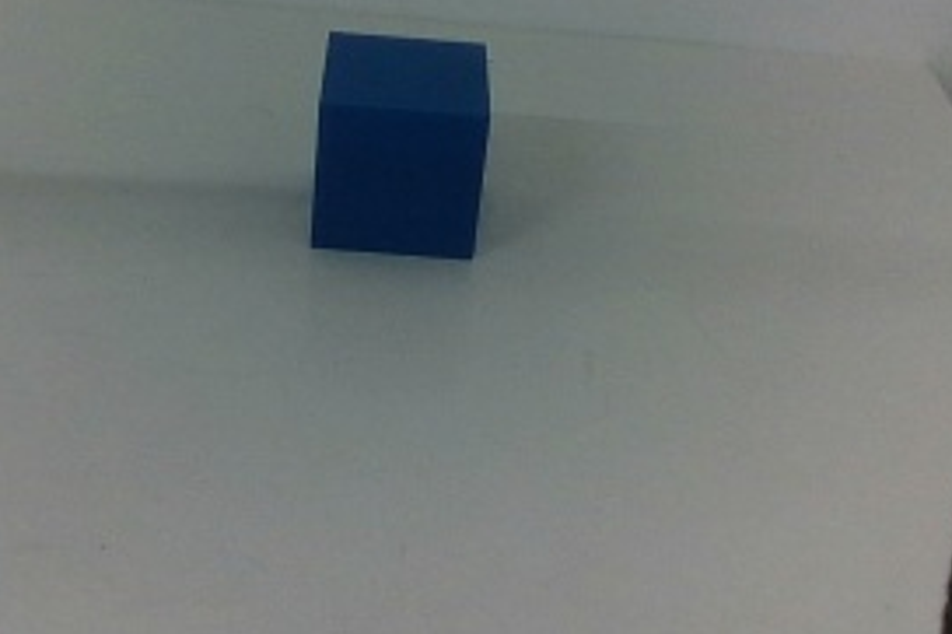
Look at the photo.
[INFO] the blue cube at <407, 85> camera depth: 47.6 centimeters
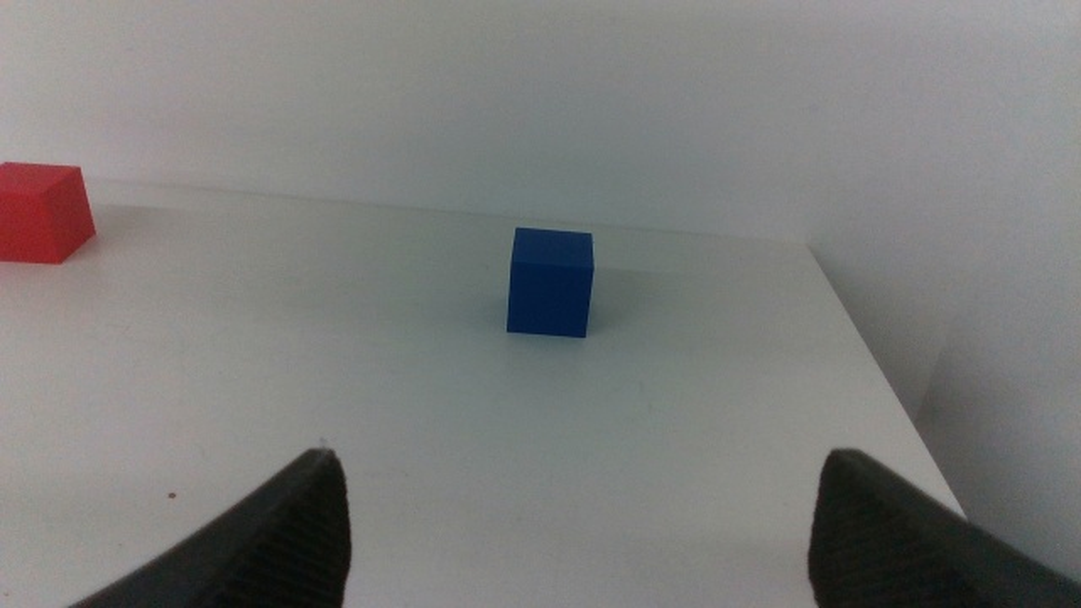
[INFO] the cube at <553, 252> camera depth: 47.7 centimeters
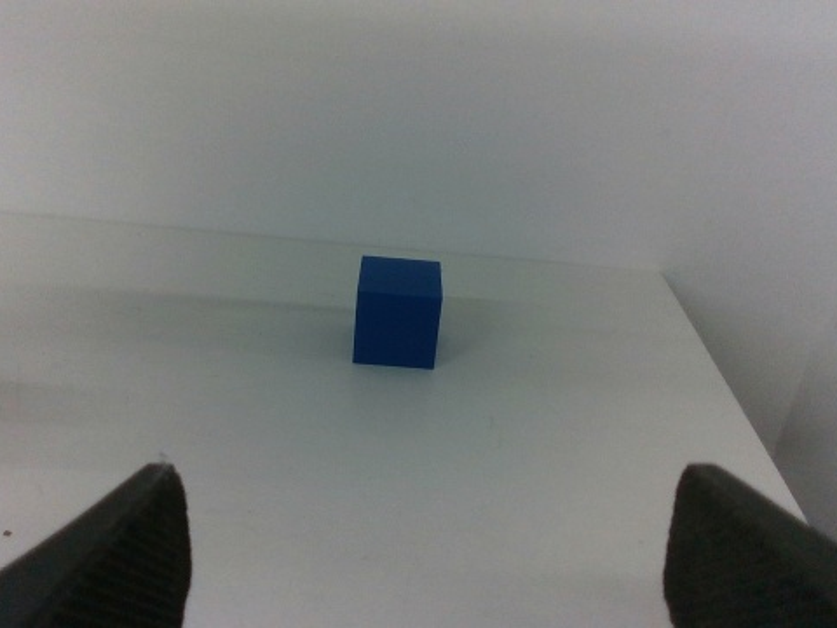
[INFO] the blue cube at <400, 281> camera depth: 47.7 centimeters
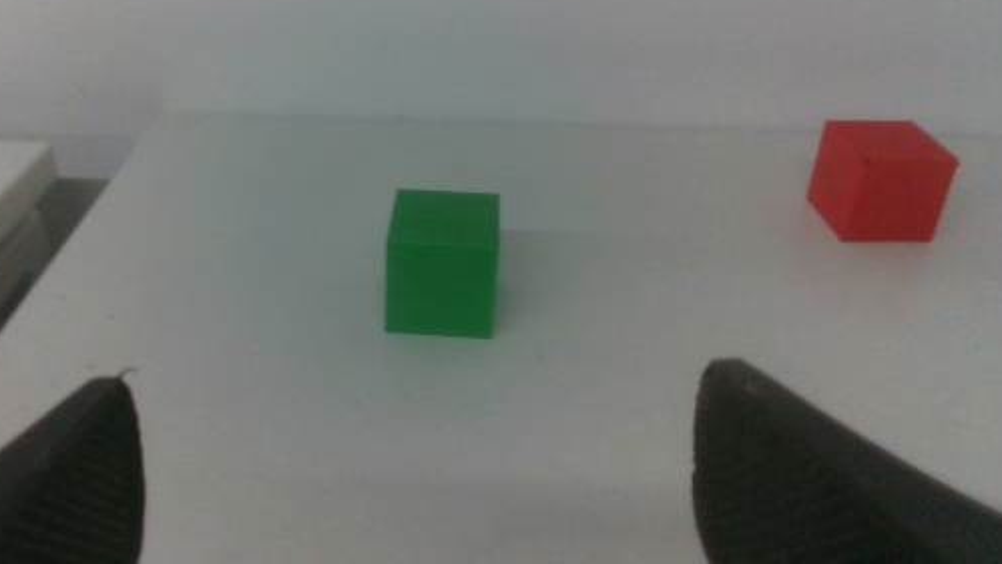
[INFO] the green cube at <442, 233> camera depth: 40.7 centimeters
